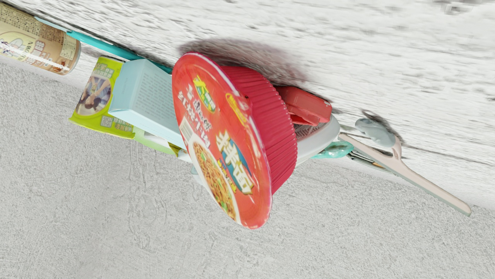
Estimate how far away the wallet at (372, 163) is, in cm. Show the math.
Edges: (350, 152), (393, 173)
Actual size parallel to the image plane ≈ 10.8 cm
Size in the image = √((393 − 350)² + (173 − 152)²) = 48 px
Focal length ≈ 350 px
Distance from the camera = focal length × actual size ÷ size in the image = 350 × 10.8 ÷ 48 = 78.8 cm
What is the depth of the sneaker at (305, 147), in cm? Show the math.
Edges: (198, 183), (339, 128)
Actual size parallel to the image plane ≈ 22.5 cm
Size in the image = √((339 − 198)² + (183 − 128)²) = 151 px
Distance from the camera = focal length × actual size ÷ size in the image = 350 × 22.5 ÷ 151 = 52.2 cm
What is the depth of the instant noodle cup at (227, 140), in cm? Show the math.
Edges: (186, 53), (261, 226)
Actual size parallel to the image plane ≈ 20.4 cm
Size in the image = √((261 − 186)² + (226 − 53)²) = 189 px
Distance from the camera = focal length × actual size ÷ size in the image = 350 × 20.4 ÷ 189 = 37.8 cm
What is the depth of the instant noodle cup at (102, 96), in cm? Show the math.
Edges: (102, 56), (102, 132)
Actual size parallel to the image plane ≈ 13.3 cm
Size in the image = 132 − 56 = 76 px
Distance from the camera = focal length × actual size ÷ size in the image = 350 × 13.3 ÷ 76 = 61.2 cm
